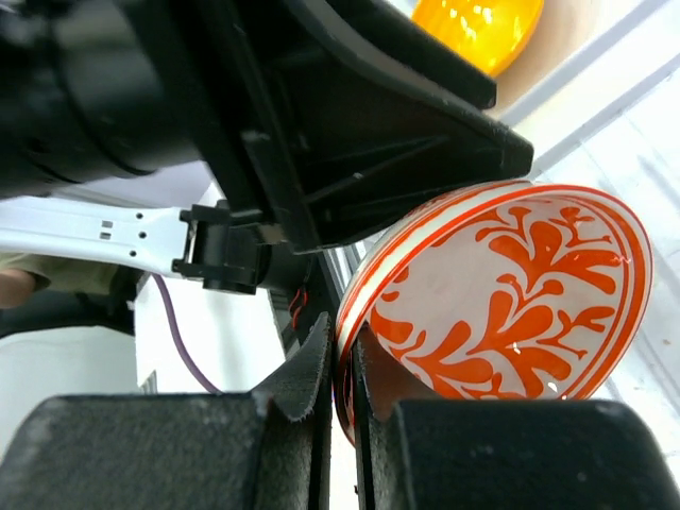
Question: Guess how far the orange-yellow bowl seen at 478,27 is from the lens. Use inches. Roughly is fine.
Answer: 14

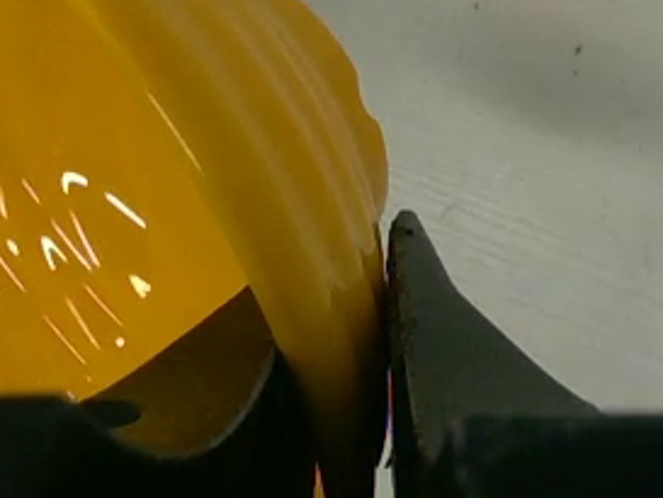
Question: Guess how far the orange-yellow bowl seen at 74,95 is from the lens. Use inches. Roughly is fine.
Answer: 7

